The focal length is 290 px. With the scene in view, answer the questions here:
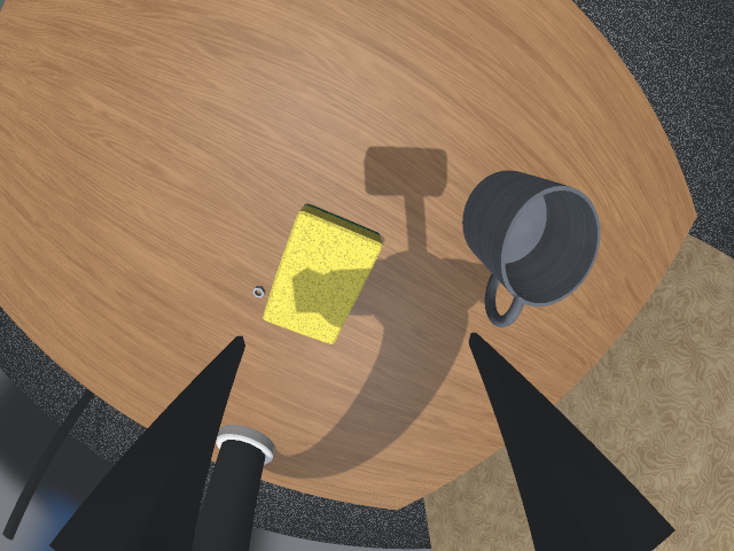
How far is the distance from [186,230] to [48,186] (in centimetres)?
23.2

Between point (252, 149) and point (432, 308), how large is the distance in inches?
8.38

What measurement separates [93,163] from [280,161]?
21.4 cm

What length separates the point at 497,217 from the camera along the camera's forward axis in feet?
0.59

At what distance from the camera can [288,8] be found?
15.5cm

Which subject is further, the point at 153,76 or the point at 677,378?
the point at 677,378

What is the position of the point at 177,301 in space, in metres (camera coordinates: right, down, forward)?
(-0.199, 0.027, 0.263)

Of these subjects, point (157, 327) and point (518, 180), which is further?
point (157, 327)

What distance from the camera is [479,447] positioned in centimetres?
40.1

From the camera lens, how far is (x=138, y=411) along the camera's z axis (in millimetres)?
354

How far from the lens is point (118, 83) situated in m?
0.16

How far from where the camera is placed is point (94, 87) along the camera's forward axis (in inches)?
6.18

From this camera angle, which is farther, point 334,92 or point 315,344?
point 315,344

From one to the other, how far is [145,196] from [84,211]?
0.10 m

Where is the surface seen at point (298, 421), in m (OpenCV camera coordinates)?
(-0.090, 0.192, 0.347)

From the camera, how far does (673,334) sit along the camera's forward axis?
0.28m

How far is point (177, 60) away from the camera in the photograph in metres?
0.16
